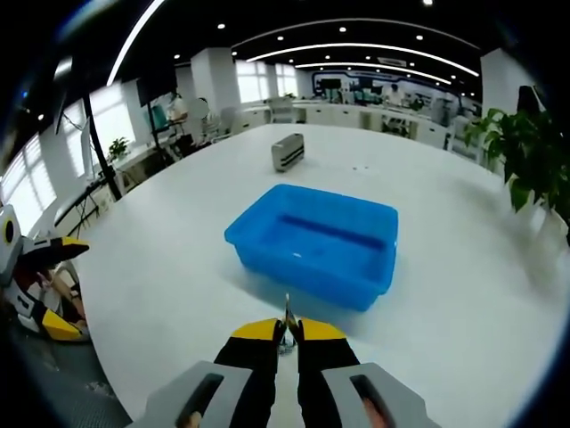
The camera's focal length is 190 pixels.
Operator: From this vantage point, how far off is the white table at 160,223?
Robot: Approximately 12.4 in
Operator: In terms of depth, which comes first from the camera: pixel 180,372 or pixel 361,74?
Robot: Pixel 180,372
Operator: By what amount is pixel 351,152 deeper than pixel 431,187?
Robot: Approximately 6.7 in
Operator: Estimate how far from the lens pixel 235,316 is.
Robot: Approximately 6.8 in
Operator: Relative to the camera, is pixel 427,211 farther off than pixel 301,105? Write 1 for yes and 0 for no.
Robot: 0
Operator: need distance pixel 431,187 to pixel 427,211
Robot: Approximately 4.8 in
